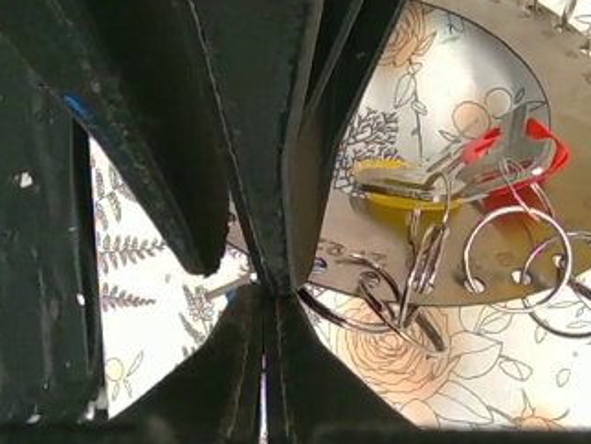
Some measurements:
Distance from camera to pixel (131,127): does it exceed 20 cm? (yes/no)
no

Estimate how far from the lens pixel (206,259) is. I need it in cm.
13.5 cm

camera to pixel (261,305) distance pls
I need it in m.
0.128 m

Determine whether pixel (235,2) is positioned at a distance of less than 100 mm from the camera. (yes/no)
yes

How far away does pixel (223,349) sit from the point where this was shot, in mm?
104 mm

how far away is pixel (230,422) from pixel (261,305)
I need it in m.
0.050 m

